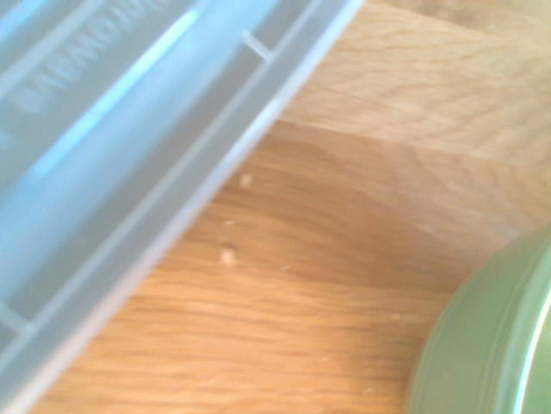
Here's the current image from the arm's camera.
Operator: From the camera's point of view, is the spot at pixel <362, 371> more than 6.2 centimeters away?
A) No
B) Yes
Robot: B
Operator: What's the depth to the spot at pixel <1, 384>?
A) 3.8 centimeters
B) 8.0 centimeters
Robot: B
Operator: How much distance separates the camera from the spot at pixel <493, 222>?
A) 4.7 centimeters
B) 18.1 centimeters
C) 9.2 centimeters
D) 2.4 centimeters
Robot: B
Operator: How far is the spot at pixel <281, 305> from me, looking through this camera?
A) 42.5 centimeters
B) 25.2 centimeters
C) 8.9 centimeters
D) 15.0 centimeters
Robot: D
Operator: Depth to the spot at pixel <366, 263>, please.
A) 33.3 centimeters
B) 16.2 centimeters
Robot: B
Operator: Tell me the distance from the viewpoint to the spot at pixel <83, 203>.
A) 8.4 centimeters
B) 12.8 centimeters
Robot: A
